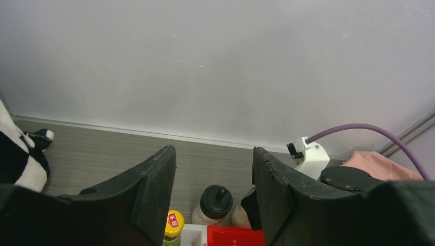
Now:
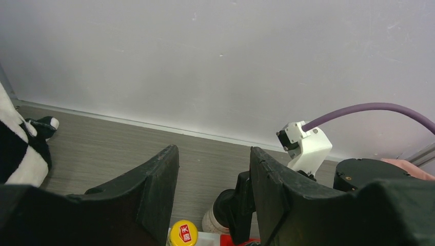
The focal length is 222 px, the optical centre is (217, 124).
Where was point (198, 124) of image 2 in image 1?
[185, 129]
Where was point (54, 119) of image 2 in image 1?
[49, 131]
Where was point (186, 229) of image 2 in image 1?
[174, 217]
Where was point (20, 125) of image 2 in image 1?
[20, 137]
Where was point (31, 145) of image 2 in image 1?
[31, 155]
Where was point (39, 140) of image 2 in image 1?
[37, 150]
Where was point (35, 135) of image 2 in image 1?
[33, 146]
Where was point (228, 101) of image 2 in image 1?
[211, 106]
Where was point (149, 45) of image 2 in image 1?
[136, 59]
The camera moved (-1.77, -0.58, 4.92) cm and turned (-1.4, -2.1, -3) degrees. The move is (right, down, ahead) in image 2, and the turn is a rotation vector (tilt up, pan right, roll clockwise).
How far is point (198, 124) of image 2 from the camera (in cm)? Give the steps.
Match in image 1: (185, 129)
Lens distortion: small
With the camera's turn undone = (185, 129) rotated by (1.4, 2.1, 3) degrees = (193, 122)
Shift in x = 193 - 198 = -5 px, too small to triangulate
Depth by eye: about 59.2 cm
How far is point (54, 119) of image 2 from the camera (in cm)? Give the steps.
Match in image 1: (49, 131)
Lens distortion: small
With the camera's turn undone = (49, 131) rotated by (1.4, 2.1, 3) degrees = (61, 117)
Shift in x = 61 - 54 = 7 px, too small to triangulate
Depth by eye: about 47.9 cm
